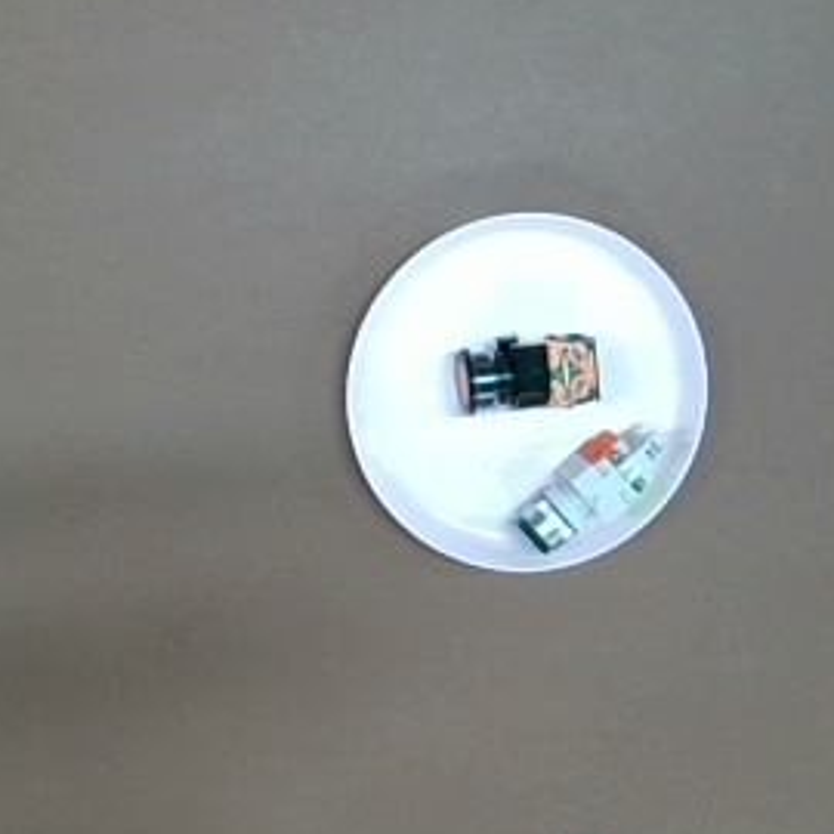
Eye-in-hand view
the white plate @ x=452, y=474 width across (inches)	7.3
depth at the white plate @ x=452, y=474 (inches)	24.8
